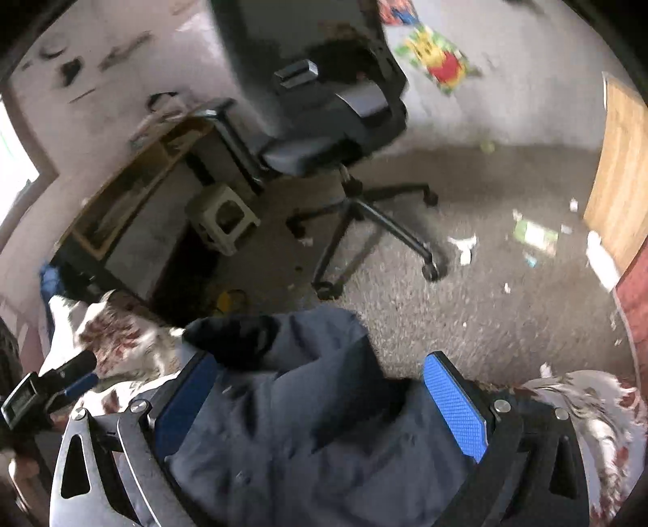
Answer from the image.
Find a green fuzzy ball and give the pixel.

I don't see a green fuzzy ball.

Give me the depth of the small stool. Give it in cm.

114.2 cm.

Quick one: pixel (493, 408) nearer the lens than pixel (181, 272)?

Yes

